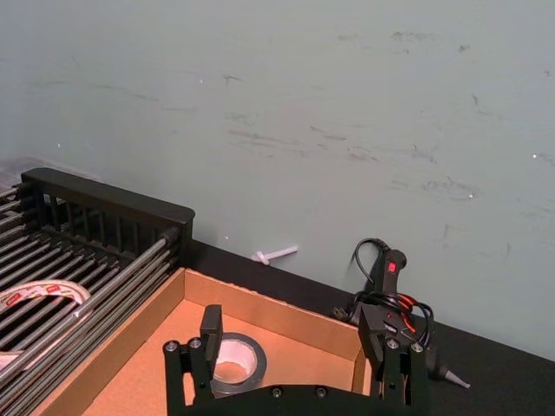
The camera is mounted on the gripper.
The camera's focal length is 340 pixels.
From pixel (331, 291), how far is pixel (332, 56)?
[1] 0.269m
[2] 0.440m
1
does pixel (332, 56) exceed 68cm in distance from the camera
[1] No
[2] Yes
1
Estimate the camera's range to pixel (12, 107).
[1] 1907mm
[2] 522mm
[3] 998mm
2
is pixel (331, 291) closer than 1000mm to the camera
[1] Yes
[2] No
1
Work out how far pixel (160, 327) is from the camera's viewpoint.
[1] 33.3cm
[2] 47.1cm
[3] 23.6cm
1
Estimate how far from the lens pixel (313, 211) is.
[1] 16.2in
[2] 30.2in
1
